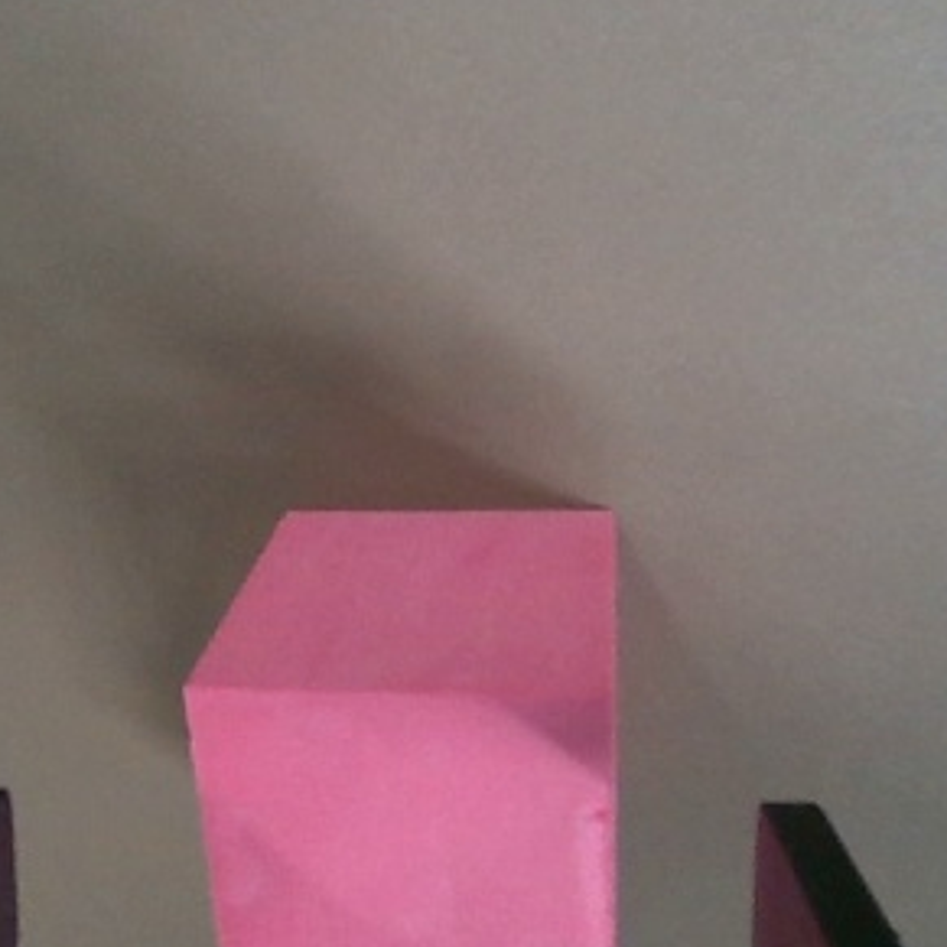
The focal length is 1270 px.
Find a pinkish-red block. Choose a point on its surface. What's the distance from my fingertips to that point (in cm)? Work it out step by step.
Where the fingertips would meet: at (386, 865), depth: about 16.4 cm
Pinkish-red block: at (408, 782), depth: about 16.7 cm
Ahead = object depth - fingertip depth = 16.7 - 16.4 = 0.3 cm
Right of the fingertips: about 0.3 cm
Down from the fingertips: about -1.0 cm
Distance = sqrt(ahead^2 + right^2 + down^2) = sqrt(0.3^2 + 0.3^2 + (-1.0)^2) = 1.1 cm
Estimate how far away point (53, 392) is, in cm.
22.4
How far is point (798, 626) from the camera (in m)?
0.22
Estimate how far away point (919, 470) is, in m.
0.21
